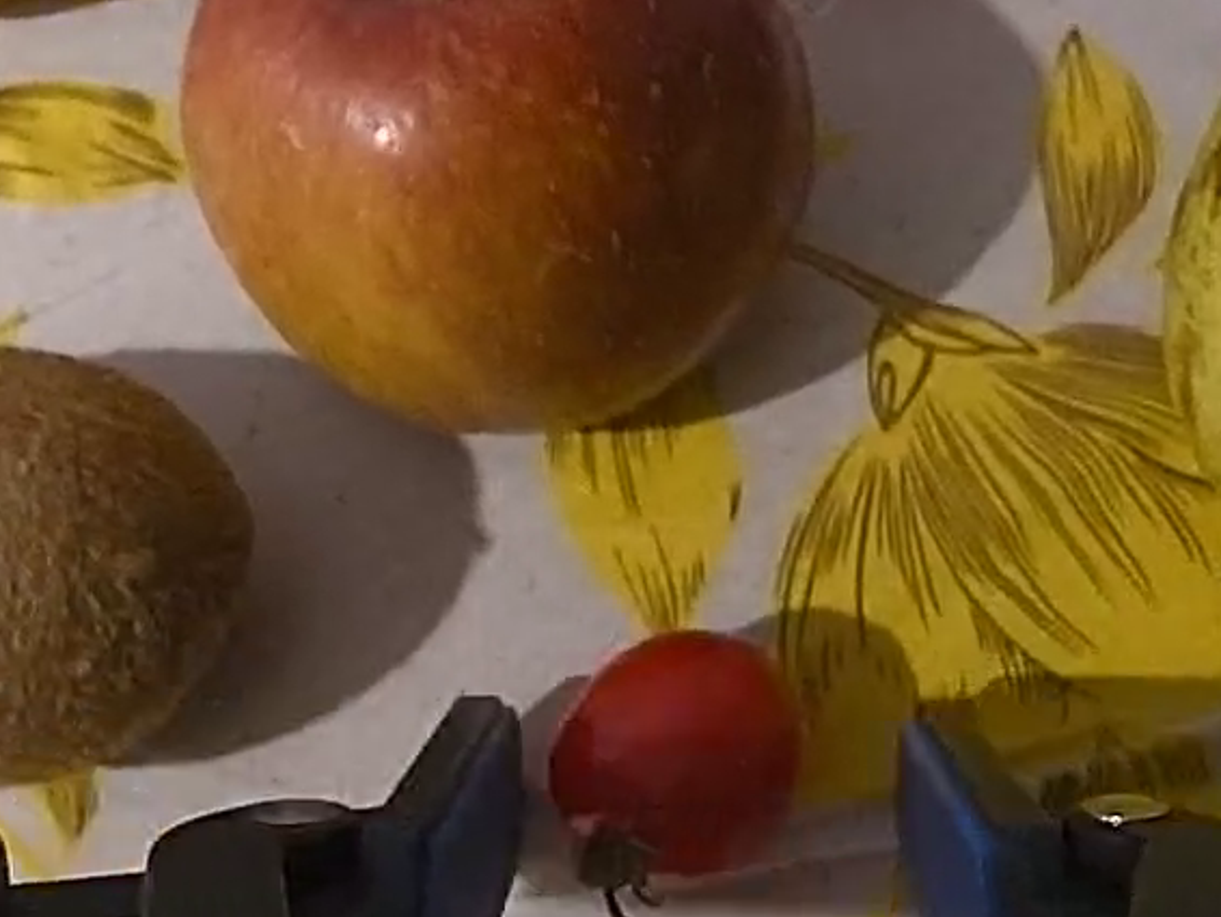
<question>In top-left-origin pixel coordinates, is the y of the red apple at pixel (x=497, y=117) minus the y of the small red tomato at pixel (x=676, y=760) positive or negative?</question>
<answer>negative</answer>
<question>Suppose a drawer is sized exactly for the small red tomato at pixel (x=676, y=760). Could the red apple go in it?</question>
<answer>no</answer>
<question>With a close-up lens at one fixed working distance, which of the red apple or the small red tomato at pixel (x=676, y=760) would take more scanning to image completely?</question>
<answer>the red apple</answer>
